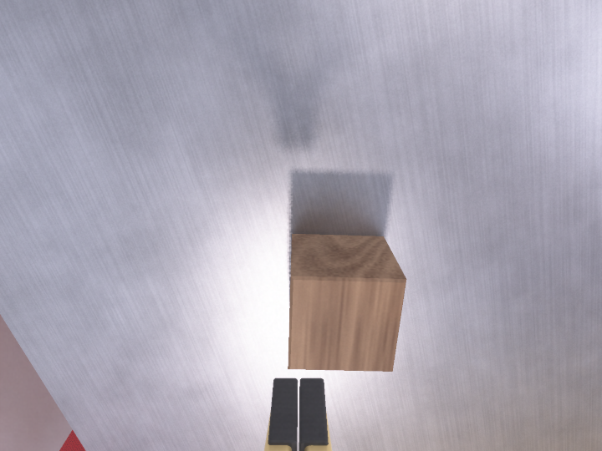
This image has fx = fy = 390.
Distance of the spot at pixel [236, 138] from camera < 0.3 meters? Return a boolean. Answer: True
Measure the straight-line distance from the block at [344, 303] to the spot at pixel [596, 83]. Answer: 0.178 meters.
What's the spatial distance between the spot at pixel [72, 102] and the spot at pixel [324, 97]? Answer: 0.134 meters.
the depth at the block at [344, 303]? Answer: 0.192 meters.
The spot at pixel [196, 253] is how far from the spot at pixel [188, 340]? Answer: 0.066 meters.
